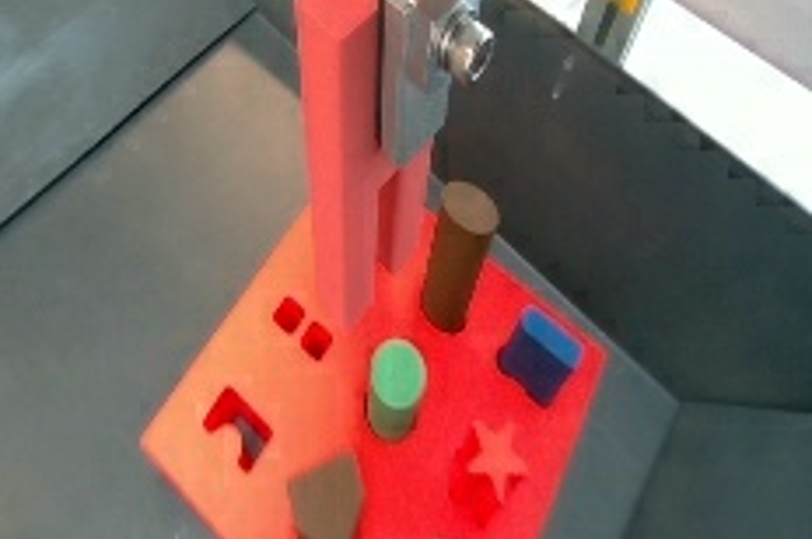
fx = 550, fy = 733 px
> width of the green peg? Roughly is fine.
33 mm
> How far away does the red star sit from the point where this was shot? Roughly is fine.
306 mm
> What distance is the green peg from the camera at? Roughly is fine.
323 mm
